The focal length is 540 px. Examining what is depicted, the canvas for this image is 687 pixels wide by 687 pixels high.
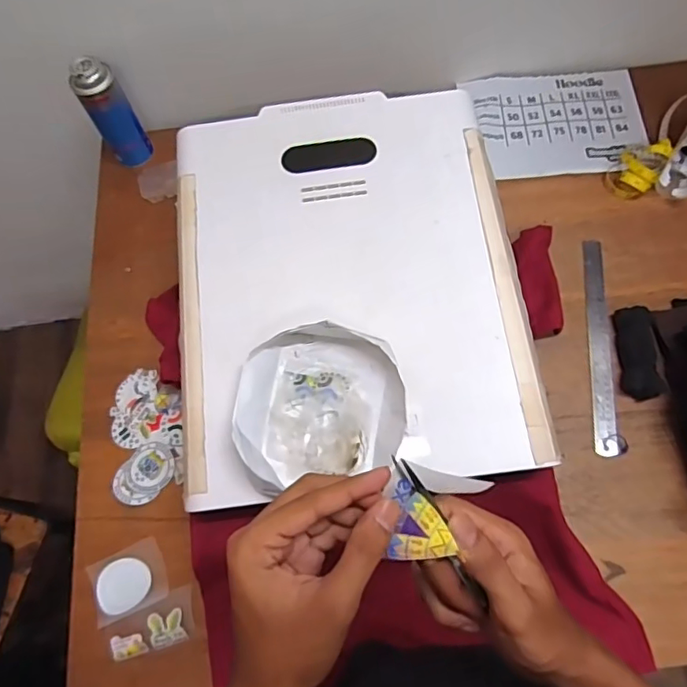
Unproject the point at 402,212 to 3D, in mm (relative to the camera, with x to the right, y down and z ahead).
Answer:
(73, -162, 670)

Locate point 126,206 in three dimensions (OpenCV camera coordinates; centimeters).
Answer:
(-36.6, -23.2, 91.3)

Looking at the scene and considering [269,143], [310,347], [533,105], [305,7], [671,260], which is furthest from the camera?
[305,7]

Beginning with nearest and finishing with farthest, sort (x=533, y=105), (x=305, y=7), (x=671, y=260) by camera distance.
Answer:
1. (x=671, y=260)
2. (x=533, y=105)
3. (x=305, y=7)

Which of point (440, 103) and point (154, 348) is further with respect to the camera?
point (154, 348)

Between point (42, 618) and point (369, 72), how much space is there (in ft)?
4.122

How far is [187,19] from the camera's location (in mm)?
1077

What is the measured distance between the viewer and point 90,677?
0.662m

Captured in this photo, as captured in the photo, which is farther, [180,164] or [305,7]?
[305,7]

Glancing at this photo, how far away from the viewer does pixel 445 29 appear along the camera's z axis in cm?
106.5

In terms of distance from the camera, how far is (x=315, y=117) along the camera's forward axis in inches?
28.81

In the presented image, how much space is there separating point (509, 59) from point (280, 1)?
471mm

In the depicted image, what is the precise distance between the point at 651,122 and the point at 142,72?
0.954 m

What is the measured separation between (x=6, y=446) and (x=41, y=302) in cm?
51.7

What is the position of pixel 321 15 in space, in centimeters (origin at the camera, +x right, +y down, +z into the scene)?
(-4.6, -67.0, 110.6)

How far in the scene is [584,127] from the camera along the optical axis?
0.907m

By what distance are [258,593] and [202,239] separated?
0.481 meters

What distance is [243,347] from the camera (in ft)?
2.058

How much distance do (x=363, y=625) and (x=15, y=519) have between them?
2.413 feet

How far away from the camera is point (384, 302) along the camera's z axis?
63.8cm

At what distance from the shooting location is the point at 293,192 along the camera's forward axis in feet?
2.264

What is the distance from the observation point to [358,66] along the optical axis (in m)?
1.151
